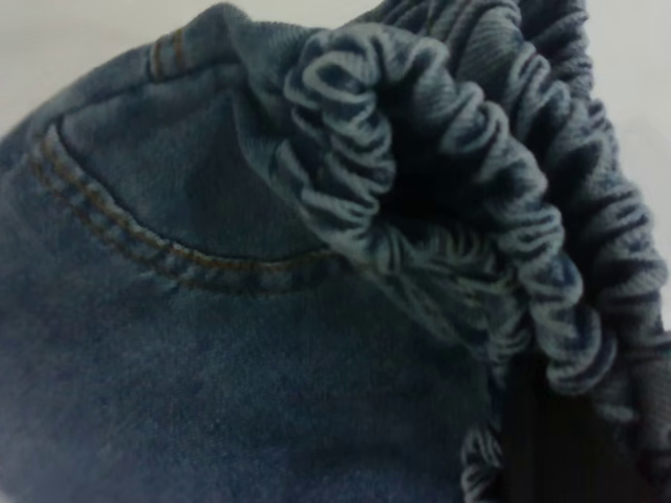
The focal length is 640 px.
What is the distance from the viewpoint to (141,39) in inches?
11.87

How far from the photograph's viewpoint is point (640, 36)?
0.46 metres

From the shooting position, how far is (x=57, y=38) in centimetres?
28.5

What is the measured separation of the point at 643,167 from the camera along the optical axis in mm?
431

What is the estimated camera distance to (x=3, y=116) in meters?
0.27

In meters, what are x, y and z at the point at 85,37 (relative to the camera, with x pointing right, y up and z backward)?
(-0.115, 0.100, -0.290)

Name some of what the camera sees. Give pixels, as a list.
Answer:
- stitched pocket (156, 199)
- waistband (439, 199)

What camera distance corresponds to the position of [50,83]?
27.9cm

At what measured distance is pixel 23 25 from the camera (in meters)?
0.28

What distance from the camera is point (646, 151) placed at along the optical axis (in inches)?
17.18
